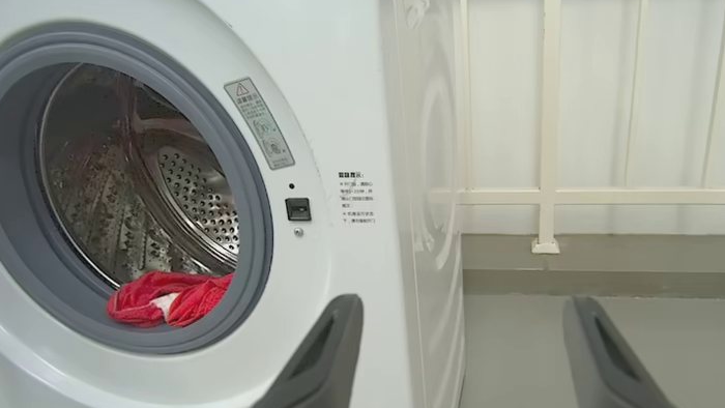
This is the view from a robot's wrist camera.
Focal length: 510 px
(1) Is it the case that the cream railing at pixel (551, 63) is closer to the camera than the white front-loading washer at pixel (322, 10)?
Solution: no
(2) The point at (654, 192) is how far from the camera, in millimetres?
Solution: 1262 mm
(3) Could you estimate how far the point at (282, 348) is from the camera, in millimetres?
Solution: 552 mm
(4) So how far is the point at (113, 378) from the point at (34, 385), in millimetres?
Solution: 98 mm
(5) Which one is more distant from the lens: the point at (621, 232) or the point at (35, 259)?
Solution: the point at (621, 232)
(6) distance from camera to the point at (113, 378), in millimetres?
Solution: 630 mm
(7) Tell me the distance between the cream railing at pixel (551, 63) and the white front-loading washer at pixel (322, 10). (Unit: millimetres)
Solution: 986 mm
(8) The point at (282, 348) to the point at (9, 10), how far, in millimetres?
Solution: 398 mm
